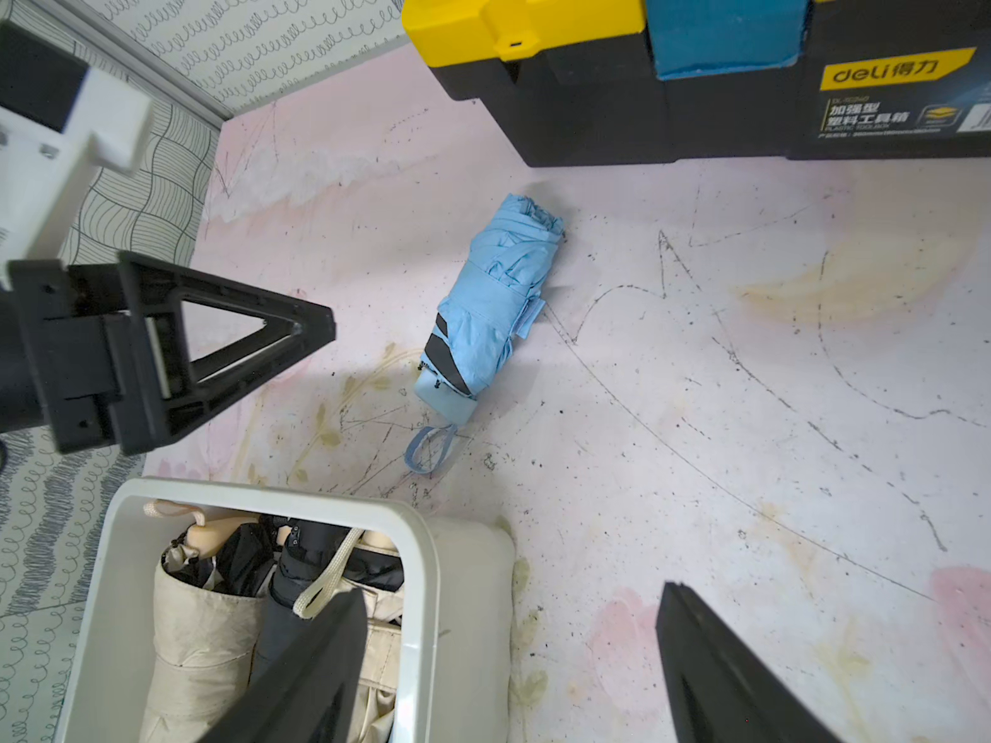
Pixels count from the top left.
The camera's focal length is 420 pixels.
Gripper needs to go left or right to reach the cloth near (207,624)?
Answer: It's left for the cloth near (207,624).
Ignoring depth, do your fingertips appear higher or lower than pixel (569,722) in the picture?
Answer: In the picture, the fingertips appear higher than pixel (569,722).
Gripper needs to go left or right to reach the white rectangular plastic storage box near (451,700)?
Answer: It's left for the white rectangular plastic storage box near (451,700).
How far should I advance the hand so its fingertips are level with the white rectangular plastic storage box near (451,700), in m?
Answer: Approximately 0.058 metres.
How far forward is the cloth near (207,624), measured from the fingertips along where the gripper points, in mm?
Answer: About 127 millimetres along the axis.
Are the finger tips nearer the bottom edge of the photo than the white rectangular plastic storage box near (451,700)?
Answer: No.
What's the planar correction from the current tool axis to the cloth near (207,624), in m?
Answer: Aligning the claw with the cloth near (207,624) in gripper coordinates takes 0.211 metres to the left and 0.193 metres down.
